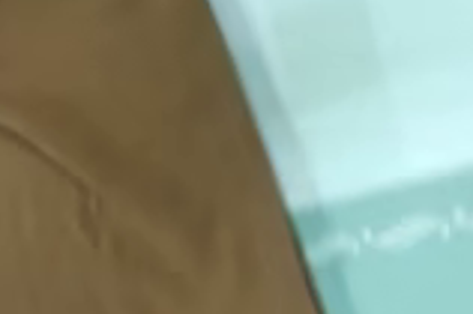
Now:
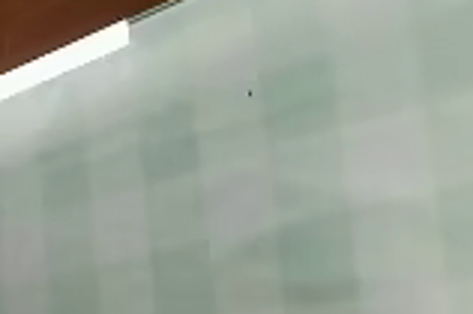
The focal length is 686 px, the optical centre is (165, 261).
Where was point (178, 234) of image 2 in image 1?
out of view
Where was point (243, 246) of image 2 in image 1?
out of view
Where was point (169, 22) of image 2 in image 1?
out of view
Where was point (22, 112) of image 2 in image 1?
out of view
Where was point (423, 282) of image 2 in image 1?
out of view
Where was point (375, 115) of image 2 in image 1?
out of view
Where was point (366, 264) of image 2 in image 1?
out of view
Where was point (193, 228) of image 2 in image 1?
out of view
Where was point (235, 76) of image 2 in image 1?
out of view
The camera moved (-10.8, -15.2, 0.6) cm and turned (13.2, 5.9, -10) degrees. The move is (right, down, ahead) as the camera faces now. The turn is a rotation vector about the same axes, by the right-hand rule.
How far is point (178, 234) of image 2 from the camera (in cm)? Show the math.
Same point in image 1: out of view, so can't triangulate
Estimated depth ≈ 38.7 cm
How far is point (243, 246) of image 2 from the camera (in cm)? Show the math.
Same point in image 1: out of view, so can't triangulate
Estimated depth ≈ 36.4 cm
